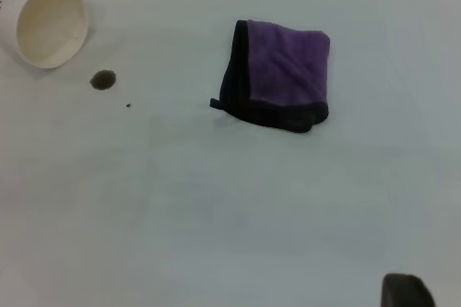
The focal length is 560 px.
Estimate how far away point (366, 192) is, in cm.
52.9
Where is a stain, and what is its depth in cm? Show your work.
Position in the image: (103, 80)
Opposite edges: (90, 80), (115, 80)
Span in the image = 115 - 90 = 25 px
Actual span ~ 2.6 cm
Depth = focal length * actual span / span in the image = 560 * 2.6 / 25 = 58.2 cm
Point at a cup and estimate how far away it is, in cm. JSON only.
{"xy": [34, 16], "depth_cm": 57.7}
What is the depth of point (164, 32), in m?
0.63
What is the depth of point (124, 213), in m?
0.52
